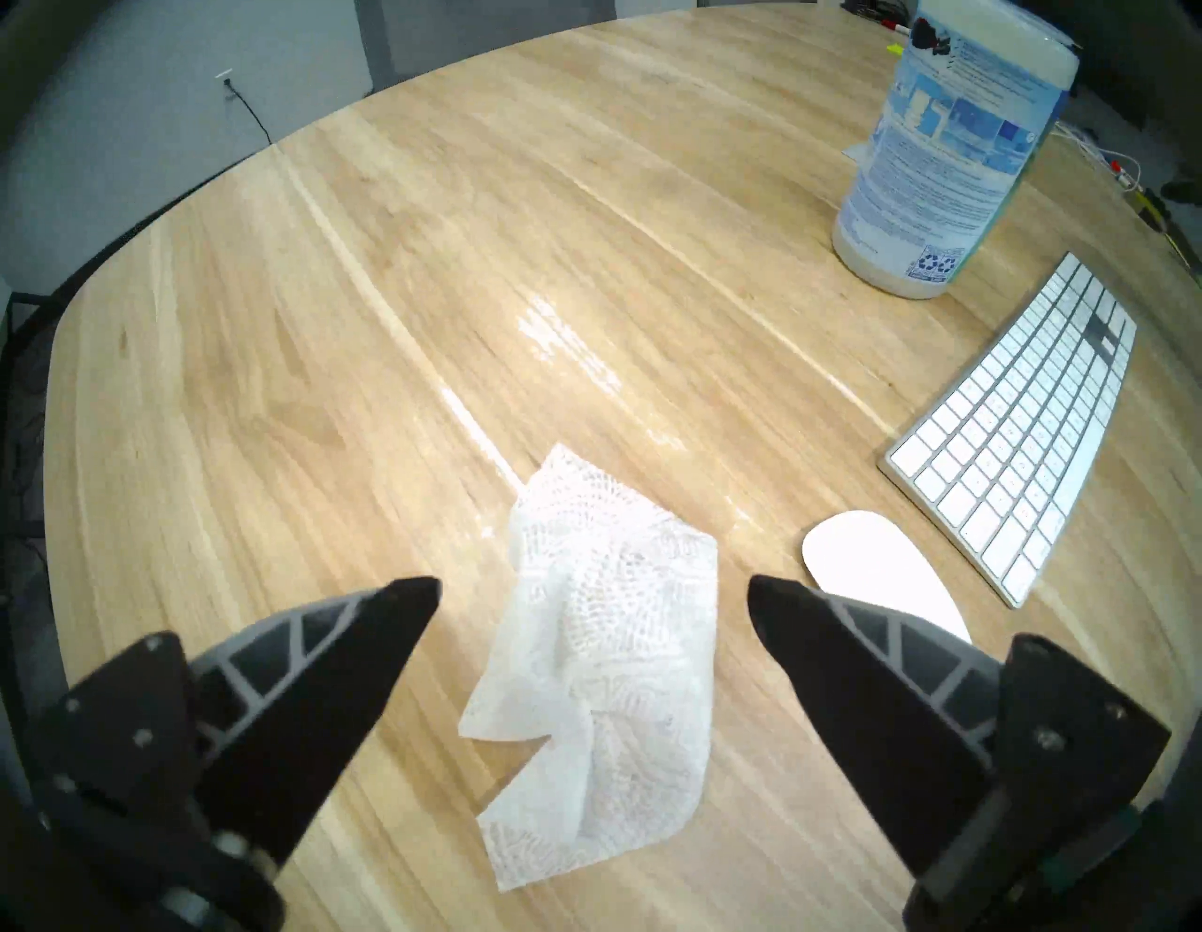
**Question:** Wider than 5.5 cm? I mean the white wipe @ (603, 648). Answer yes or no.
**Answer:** Yes.

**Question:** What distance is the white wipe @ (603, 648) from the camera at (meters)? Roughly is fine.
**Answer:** Depth: 0.20 m.

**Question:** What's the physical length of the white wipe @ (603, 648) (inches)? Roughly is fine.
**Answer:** That's around 7 in.

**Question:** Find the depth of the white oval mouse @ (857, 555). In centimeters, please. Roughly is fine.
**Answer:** Somewhere near 22 cm.

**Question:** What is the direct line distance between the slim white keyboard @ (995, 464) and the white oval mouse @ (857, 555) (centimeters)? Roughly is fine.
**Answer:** About 12 cm.

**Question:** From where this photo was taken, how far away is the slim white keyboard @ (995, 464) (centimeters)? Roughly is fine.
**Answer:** I'd estimate 25 cm.

